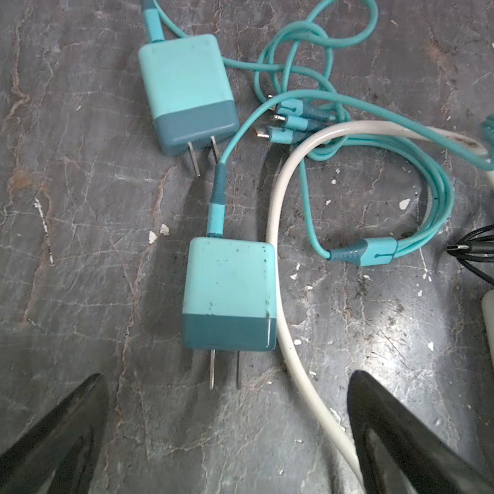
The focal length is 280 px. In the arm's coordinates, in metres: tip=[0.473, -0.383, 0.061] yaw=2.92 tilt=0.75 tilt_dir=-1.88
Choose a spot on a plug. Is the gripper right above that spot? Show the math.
Plug: pixel (184, 74)
Going straight down, the gripper lands at: (220, 370)
Error right in the picture: about -0.020 m
Error up in the picture: about 0.130 m
Picture right, in the arm's axes = (cos(yaw), sin(yaw)) = (cos(2.92), sin(2.92)) = (-0.976, 0.220)
Picture up, in the arm's axes = (-sin(yaw), cos(yaw)) = (-0.220, -0.976)
Move = error right * picture right + error up * picture up = -0.020 * (-0.976, 0.220) + 0.130 * (-0.220, -0.976) = (-0.009, -0.131) m
Goal = tip + move = (0.473, -0.383) + (-0.009, -0.131) = (0.464, -0.514) m
Distance to move = sqrt((-0.009)^2 + (-0.131)^2) = 0.131 m
Lined up (within 0.02 m)? 0.131 >= 0.02, so no
